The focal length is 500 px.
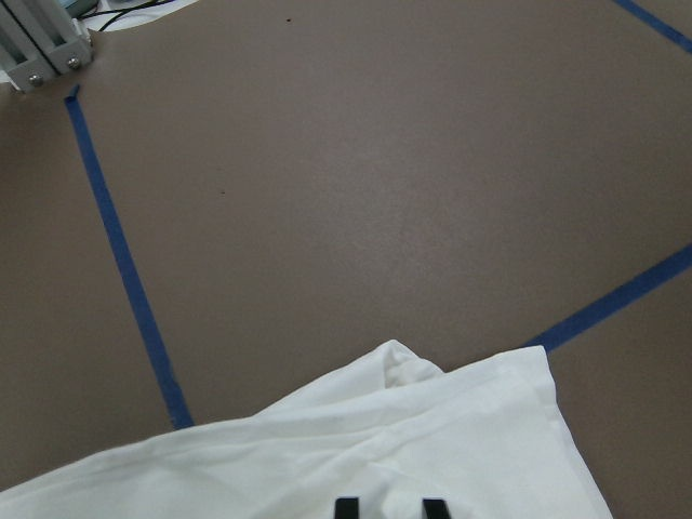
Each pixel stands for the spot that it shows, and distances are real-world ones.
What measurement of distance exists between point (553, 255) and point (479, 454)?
0.116 meters

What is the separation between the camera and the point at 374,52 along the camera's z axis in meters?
0.380

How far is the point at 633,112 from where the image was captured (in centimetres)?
31.7

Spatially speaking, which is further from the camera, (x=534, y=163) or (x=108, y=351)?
(x=534, y=163)

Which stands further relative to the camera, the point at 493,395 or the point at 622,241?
the point at 622,241

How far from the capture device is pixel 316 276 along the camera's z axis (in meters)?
0.289

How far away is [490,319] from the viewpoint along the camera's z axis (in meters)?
0.262

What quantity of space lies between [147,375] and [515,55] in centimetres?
32.1

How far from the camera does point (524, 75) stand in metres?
0.347

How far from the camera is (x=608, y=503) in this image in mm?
214

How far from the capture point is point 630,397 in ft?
0.767

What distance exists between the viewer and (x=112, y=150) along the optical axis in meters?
0.365

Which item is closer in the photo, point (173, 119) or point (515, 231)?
point (515, 231)

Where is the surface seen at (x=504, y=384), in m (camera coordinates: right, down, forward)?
(0.075, 0.061, 0.240)

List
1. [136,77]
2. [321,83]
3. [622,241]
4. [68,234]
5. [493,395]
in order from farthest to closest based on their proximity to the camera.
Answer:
1. [136,77]
2. [321,83]
3. [68,234]
4. [622,241]
5. [493,395]

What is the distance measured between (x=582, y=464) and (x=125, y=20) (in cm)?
48.0

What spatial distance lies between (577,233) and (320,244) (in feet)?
0.481

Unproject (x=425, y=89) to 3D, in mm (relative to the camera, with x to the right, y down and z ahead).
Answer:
(55, -119, 352)

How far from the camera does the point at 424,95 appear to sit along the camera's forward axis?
349mm

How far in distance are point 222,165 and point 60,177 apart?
0.402ft

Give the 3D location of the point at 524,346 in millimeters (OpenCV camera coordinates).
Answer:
(90, 45, 253)

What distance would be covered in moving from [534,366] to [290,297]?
0.133 metres

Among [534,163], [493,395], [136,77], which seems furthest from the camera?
[136,77]
